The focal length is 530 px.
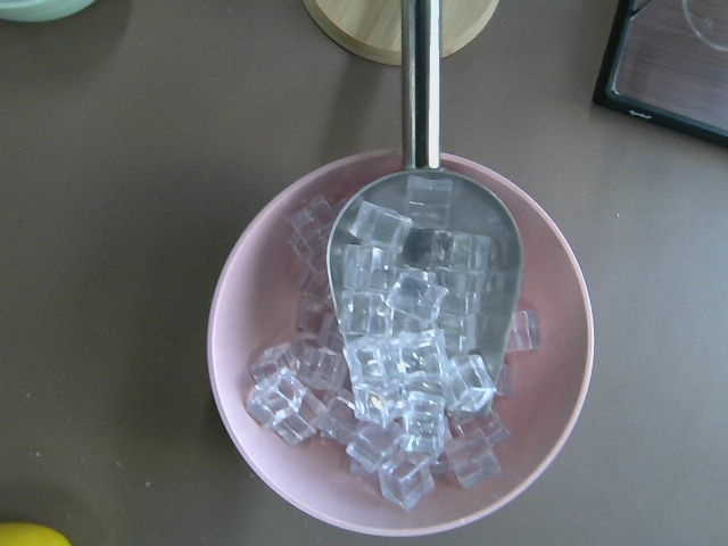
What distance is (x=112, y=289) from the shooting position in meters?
0.35

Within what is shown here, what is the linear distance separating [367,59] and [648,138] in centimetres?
21.3

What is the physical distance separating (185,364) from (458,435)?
18.4 centimetres

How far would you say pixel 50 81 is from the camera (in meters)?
0.35

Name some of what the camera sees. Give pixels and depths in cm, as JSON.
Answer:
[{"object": "metal scoop", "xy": [424, 81], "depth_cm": 24.3}, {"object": "pink bowl", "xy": [233, 341], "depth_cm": 28.3}]

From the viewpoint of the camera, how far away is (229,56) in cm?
36.1

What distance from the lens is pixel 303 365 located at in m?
0.31

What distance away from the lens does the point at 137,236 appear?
13.86 inches

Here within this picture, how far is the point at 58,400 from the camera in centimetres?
34.5

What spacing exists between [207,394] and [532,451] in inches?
8.22

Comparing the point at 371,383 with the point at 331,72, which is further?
the point at 331,72

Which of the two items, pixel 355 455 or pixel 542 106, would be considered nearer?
pixel 355 455

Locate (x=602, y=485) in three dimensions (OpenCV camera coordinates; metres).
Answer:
(0.170, 0.153, 0.376)

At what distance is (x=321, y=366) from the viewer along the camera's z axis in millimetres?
305

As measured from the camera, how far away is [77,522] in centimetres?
34.3

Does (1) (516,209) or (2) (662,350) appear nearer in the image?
(1) (516,209)

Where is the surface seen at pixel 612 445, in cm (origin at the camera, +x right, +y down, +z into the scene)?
(17.7, 12.5, 37.7)

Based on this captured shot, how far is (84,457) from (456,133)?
0.33 meters
